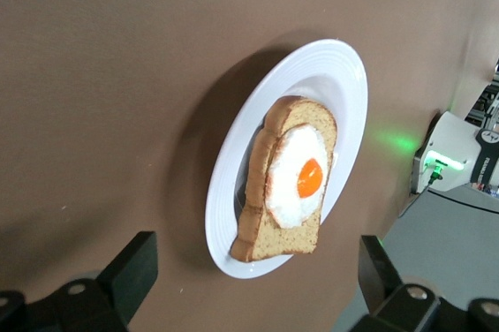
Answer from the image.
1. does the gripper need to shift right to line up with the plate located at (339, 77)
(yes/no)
yes
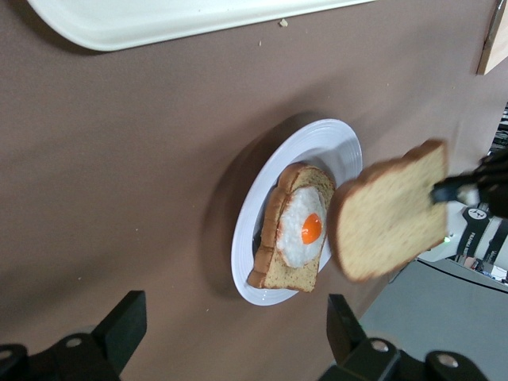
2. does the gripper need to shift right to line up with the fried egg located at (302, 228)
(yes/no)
yes
